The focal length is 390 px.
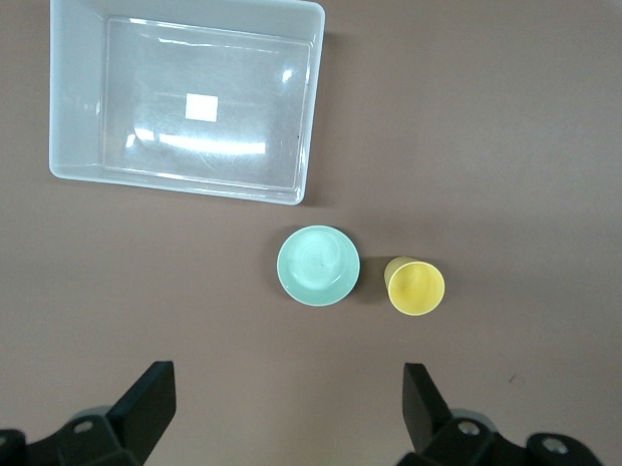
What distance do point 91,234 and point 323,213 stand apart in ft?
1.173

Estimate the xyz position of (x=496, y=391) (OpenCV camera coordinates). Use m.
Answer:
(0.310, 0.266, 0.641)

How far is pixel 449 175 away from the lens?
589 millimetres

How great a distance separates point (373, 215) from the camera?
1.961 ft

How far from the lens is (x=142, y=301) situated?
612mm

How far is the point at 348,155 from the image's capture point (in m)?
0.584

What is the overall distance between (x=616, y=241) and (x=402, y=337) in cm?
37.0

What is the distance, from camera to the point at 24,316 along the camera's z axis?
2.012ft

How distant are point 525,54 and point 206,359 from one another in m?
0.674

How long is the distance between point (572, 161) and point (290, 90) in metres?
0.440

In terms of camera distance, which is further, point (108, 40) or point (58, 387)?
point (58, 387)

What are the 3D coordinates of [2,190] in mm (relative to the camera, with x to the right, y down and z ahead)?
(-465, -63, 585)

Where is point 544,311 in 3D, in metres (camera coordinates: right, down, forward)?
(0.378, 0.127, 0.621)

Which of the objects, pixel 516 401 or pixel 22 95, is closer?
pixel 22 95

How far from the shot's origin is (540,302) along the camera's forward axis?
0.619 meters

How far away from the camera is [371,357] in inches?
24.81

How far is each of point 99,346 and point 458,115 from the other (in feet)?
2.187

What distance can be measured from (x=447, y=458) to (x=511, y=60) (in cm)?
62.3

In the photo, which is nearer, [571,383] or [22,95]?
[22,95]

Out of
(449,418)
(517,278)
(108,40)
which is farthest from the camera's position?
(517,278)

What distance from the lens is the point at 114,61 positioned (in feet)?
1.840

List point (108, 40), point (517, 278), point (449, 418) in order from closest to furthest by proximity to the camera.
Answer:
1. point (449, 418)
2. point (108, 40)
3. point (517, 278)

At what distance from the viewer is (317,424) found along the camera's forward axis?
0.646 metres
